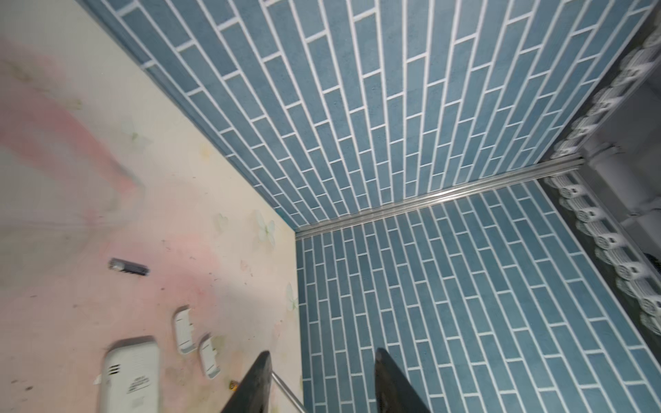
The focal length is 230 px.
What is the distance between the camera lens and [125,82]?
336 mm

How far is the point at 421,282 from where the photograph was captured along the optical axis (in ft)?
2.41

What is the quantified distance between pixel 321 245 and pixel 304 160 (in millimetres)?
372

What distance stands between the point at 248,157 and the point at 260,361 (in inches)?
22.31

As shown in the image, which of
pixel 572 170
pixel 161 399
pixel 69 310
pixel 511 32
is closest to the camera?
pixel 69 310

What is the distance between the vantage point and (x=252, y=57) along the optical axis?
39.7cm

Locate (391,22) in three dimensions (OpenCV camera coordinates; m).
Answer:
(0.112, -0.306, 0.372)

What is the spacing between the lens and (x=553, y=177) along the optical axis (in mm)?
730

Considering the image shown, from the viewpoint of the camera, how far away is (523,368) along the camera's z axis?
579 millimetres

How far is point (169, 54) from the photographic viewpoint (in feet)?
1.26

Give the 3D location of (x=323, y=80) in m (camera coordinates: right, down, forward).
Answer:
(0.002, -0.258, 0.441)

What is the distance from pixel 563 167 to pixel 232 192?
0.98 metres

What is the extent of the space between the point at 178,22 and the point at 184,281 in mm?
368

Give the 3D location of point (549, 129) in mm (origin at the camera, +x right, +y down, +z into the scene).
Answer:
(598, -238, 608)

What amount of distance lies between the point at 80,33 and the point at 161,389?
433 millimetres

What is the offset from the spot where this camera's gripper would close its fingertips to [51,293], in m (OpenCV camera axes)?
(-0.253, 0.007, 0.122)

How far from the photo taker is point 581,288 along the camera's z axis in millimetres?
604

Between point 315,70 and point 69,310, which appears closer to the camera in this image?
point 69,310

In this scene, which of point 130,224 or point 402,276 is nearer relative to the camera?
point 130,224

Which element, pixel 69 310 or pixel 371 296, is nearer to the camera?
pixel 69 310

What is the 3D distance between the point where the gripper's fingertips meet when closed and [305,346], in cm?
75.4

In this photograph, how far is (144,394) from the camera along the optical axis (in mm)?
256

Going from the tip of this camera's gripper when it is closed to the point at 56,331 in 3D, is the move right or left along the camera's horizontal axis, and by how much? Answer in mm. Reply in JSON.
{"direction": "left", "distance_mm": 244}

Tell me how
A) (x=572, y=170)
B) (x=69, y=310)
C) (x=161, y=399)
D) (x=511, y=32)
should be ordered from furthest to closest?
(x=572, y=170)
(x=511, y=32)
(x=161, y=399)
(x=69, y=310)

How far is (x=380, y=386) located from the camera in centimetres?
8.0

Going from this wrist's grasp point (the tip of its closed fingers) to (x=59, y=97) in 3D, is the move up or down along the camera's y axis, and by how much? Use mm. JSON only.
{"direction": "up", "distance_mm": 185}

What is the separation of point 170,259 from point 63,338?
0.461ft
